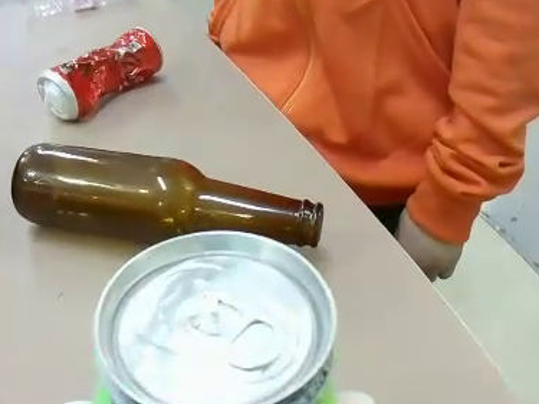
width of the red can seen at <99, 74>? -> 4.7 cm.
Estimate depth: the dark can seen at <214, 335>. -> 10.4 cm.
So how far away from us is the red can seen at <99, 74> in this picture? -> 46.2 cm.
